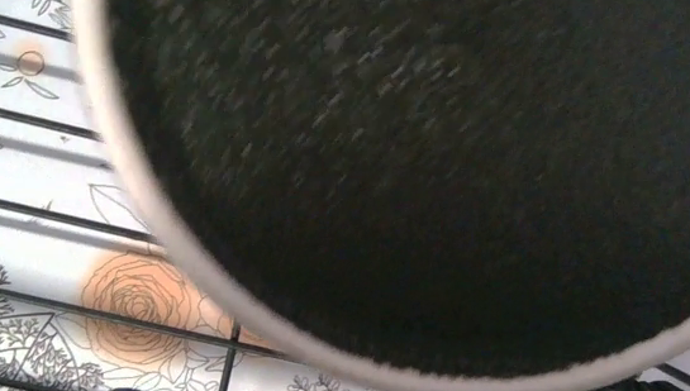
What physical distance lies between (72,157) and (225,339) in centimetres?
8.0

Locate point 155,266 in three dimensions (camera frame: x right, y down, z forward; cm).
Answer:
(-6.5, 2.5, 19.0)

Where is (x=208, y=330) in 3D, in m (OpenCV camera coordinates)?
(-0.047, 0.047, 0.190)

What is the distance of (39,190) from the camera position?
18.9 centimetres

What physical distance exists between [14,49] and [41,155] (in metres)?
0.035

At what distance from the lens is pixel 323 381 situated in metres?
0.190

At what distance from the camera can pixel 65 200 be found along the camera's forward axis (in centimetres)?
18.9

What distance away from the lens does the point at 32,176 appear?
0.189 m

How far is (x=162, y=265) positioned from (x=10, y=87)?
7.6 cm

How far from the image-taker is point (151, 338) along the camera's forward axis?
0.623 feet

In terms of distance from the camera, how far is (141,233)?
189 millimetres

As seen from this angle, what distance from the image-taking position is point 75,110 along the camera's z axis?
18.9 centimetres

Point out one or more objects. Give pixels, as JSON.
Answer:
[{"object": "black cup", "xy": [501, 105]}]

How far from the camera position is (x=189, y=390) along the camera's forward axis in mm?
190
